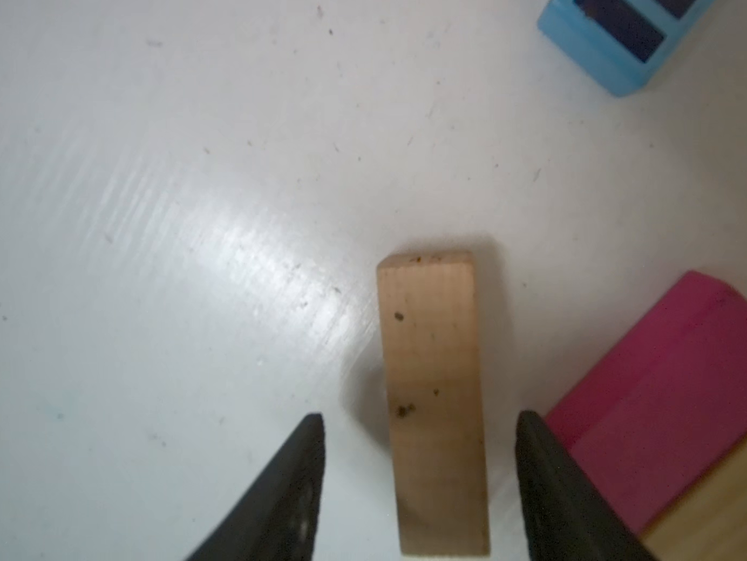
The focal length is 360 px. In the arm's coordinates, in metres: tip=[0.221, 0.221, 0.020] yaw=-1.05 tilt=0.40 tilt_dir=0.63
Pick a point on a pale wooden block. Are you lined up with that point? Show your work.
Pale wooden block: at (740, 497)
Where the gripper would land: (414, 439)
Error right in the image ≈ 0.082 m
Error up in the image ≈ -0.011 m
Image right, in the arm's axes = (cos(yaw), sin(yaw)) = (cos(-1.05), sin(-1.05)) = (0.498, -0.867)
Image up, in the arm's axes = (-sin(yaw), cos(yaw)) = (0.867, 0.498)
Move = error right × image right + error up × image up = 0.082 × (0.498, -0.867) + (-0.011) × (0.867, 0.498) = (0.031, -0.077) m
New position = tip + move = (0.221, 0.221) + (0.031, -0.077) = (0.252, 0.144) m
Length of the move = √(0.031² + (-0.077)²) = 0.083 m
Lined up (within 0.02 m)? 0.083 ≥ 0.02, so no
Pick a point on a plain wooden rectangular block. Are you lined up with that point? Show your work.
Plain wooden rectangular block: at (430, 362)
Where the gripper would land: (414, 439)
Error right in the image ≈ 0.003 m
Error up in the image ≈ 0.020 m
Image right, in the arm's axes = (cos(yaw), sin(yaw)) = (cos(-1.05), sin(-1.05)) = (0.498, -0.867)
Image up, in the arm's axes = (-sin(yaw), cos(yaw)) = (0.867, 0.498)
Move = error right × image right + error up × image up = 0.003 × (0.498, -0.867) + 0.020 × (0.867, 0.498) = (0.019, 0.007) m
New position = tip + move = (0.221, 0.221) + (0.019, 0.007) = (0.240, 0.228) m
Length of the move = √(0.019² + 0.007²) = 0.02025 m
Lined up (within 0.02 m)? 0.02025 ≥ 0.02, so no
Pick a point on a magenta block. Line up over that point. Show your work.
Magenta block: at (676, 389)
Where the gripper would land: (414, 439)
Error right in the image ≈ 0.066 m
Error up in the image ≈ 0.014 m
Image right, in the arm's axes = (cos(yaw), sin(yaw)) = (cos(-1.05), sin(-1.05)) = (0.498, -0.867)
Image up, in the arm's axes = (-sin(yaw), cos(yaw)) = (0.867, 0.498)
Move = error right × image right + error up × image up = 0.066 × (0.498, -0.867) + 0.014 × (0.867, 0.498) = (0.045, -0.050) m
New position = tip + move = (0.221, 0.221) + (0.045, -0.050) = (0.266, 0.171) m
Length of the move = √(0.045² + (-0.050)²) = 0.067 m
Lined up already (within 0.02 m)? 0.067 ≥ 0.02, so no
